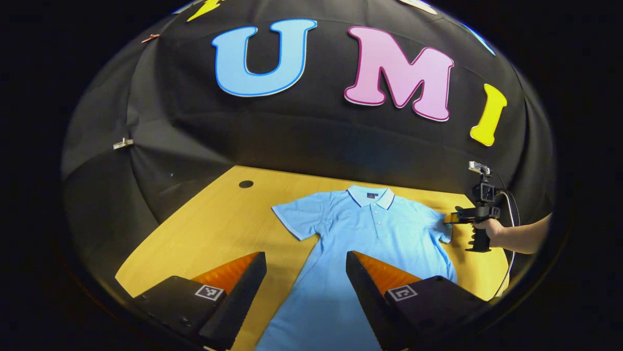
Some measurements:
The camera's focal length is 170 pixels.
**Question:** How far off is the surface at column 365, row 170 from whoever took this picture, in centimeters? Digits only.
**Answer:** 55.8

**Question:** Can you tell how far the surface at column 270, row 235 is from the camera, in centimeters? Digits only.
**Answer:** 36.0

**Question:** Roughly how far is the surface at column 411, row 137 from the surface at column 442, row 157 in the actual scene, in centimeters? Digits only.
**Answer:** 17.3

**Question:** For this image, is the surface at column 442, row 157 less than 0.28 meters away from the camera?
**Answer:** No

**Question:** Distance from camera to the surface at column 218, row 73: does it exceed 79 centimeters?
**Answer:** No

